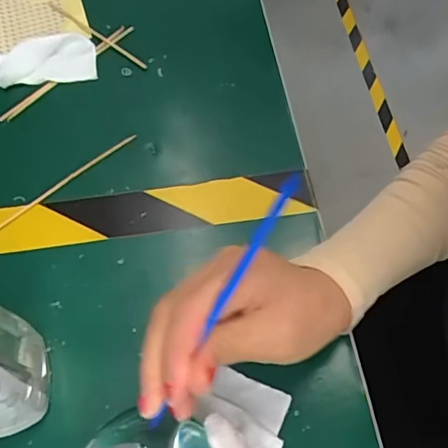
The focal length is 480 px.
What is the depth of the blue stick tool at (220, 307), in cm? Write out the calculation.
Edges: (297, 173), (151, 423)
Physical span parallel to the image plane ≈ 12.6 cm
Span in the image = √((297 − 151)² + (423 − 173)²) = 290 px
Distance = focal length × physical span ÷ span in the image = 480 × 12.6 ÷ 290 = 20.9 cm
